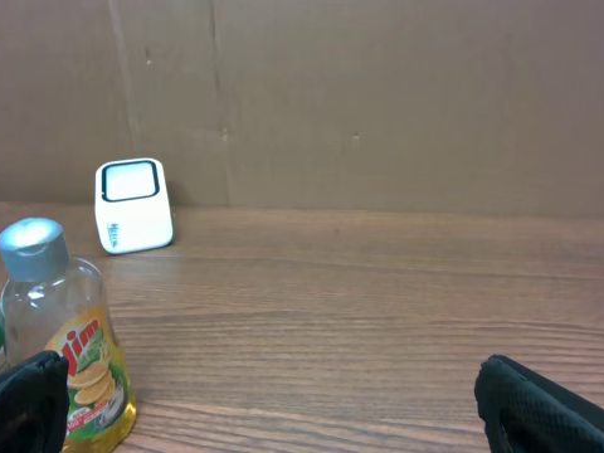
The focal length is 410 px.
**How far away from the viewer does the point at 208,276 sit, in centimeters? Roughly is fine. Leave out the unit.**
47

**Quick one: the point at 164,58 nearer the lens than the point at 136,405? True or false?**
false

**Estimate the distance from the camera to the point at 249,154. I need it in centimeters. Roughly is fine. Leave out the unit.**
61

